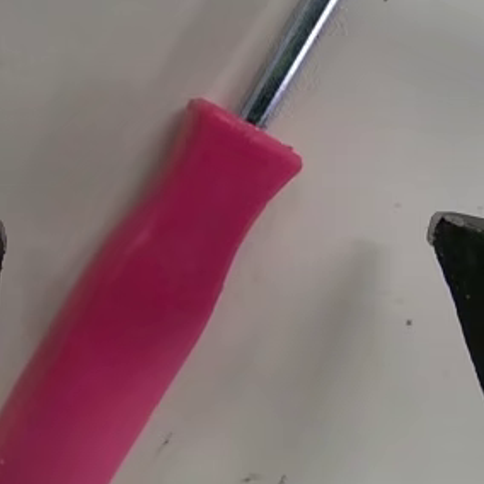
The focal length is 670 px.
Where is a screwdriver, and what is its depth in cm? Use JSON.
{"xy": [125, 411], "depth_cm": 11.5}
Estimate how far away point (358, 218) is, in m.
0.11
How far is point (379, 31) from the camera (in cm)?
10.8
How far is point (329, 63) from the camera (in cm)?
10.8
